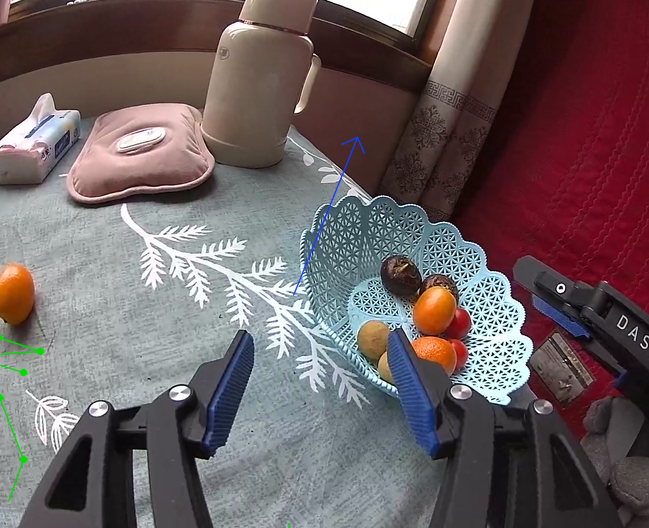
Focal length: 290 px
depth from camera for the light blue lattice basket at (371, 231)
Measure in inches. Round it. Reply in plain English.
It's about 11 inches away.
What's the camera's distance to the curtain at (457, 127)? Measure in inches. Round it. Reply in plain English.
About 30 inches.
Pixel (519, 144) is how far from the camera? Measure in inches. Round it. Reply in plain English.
30 inches.
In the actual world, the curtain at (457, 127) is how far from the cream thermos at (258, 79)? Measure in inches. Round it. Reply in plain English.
Best guess: 28 inches.
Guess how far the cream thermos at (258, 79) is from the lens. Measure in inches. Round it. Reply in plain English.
Approximately 11 inches.
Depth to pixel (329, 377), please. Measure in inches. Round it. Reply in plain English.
Looks like 8 inches.
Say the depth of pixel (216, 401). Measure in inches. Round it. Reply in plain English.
Depth: 3 inches.
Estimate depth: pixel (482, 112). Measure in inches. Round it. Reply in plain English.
The depth is 28 inches.
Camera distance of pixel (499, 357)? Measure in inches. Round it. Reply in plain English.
The depth is 8 inches.
